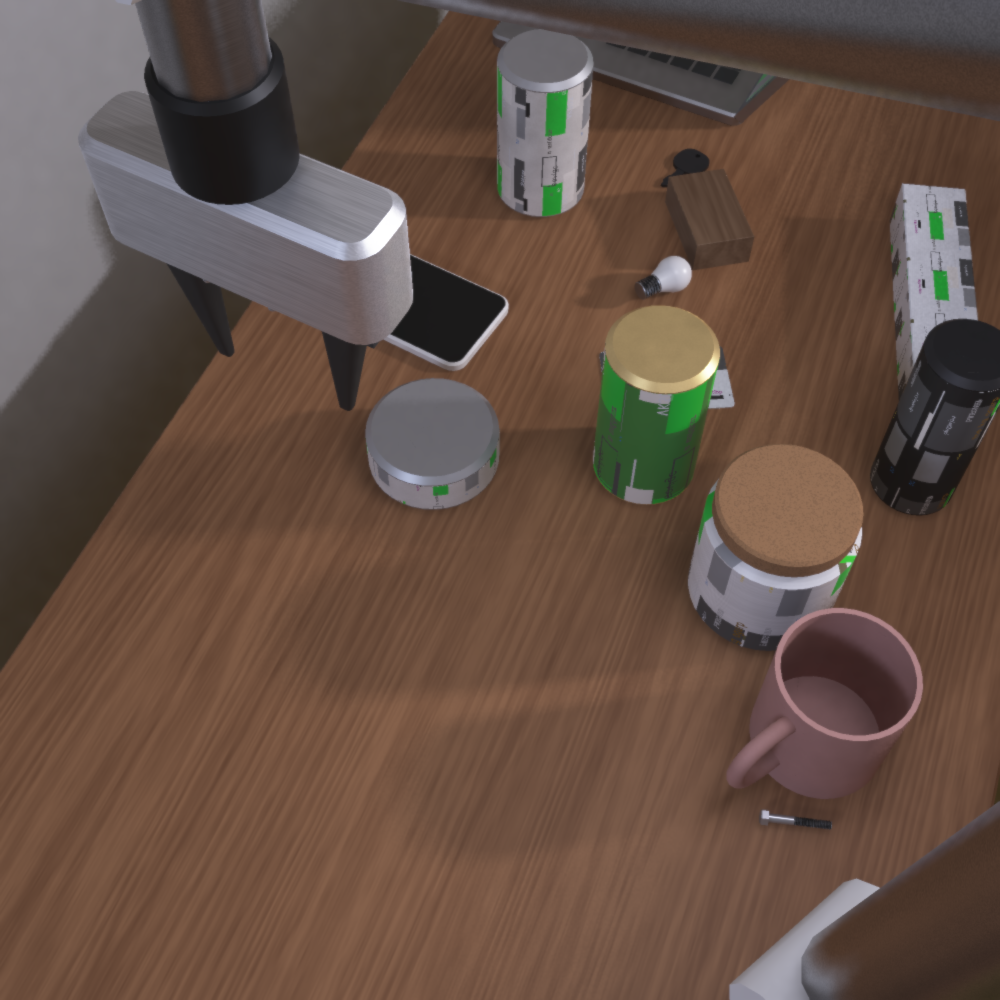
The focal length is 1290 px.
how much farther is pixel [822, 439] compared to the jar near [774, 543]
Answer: 16.1 cm
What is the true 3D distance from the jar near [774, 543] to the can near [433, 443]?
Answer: 22.9 cm
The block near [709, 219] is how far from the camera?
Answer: 92.7 cm
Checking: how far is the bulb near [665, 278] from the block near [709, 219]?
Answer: 6.3 cm
